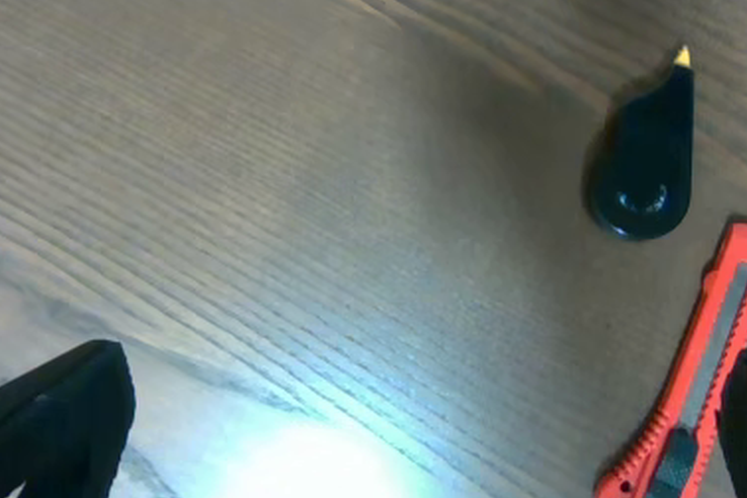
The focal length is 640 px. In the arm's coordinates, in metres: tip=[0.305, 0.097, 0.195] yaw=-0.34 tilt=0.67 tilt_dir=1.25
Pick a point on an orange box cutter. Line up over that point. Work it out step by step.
Orange box cutter: at (657, 477)
Where the gripper would land: (423, 322)
Error right in the image ≈ 0.101 m
Error up in the image ≈ -0.063 m
Image right, in the arm's axes = (cos(yaw), sin(yaw)) = (cos(-0.34), sin(-0.34)) = (0.943, -0.333)
Image up, in the arm's axes = (-sin(yaw), cos(yaw)) = (0.333, 0.943)
Move = error right × image right + error up × image up = 0.101 × (0.943, -0.333) + (-0.063) × (0.333, 0.943) = (0.074, -0.093) m
Goal = tip + move = (0.305, 0.097) + (0.074, -0.093) = (0.379, 0.004) m
Length of the move = √(0.074² + (-0.093)²) = 0.119 m
Lined up already (within 0.02 m)? 0.119 ≥ 0.02, so no
